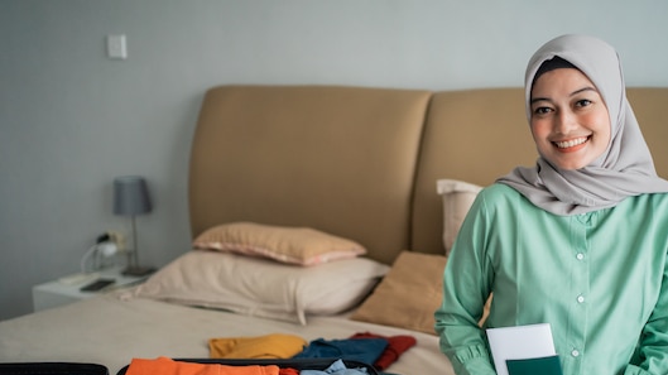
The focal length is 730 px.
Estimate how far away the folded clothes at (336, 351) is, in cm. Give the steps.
Opposite edges: (300, 352), (384, 352)
Actual size ≈ 22.9 cm
Apparent size = 384 - 300 = 84 px
Depth = focal length * actual size / apparent size = 730 * 22.9 / 84 = 199.0 cm
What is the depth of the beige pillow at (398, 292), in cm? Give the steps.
Opposite edges: (350, 315), (435, 331)
Actual size ≈ 27.3 cm
Apparent size = sqrt((435 - 350)^2 + (331 - 315)^2) = 86 px
Depth = focal length * actual size / apparent size = 730 * 27.3 / 86 = 231.7 cm
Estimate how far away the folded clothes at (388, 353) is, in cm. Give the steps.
Opposite edges: (350, 338), (415, 338)
Actual size ≈ 18.1 cm
Apparent size = 415 - 350 = 65 px
Depth = focal length * actual size / apparent size = 730 * 18.1 / 65 = 203.3 cm
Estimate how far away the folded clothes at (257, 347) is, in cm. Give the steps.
Opposite edges: (208, 344), (307, 344)
Actual size ≈ 27.5 cm
Apparent size = 307 - 208 = 99 px
Depth = focal length * actual size / apparent size = 730 * 27.5 / 99 = 202.8 cm
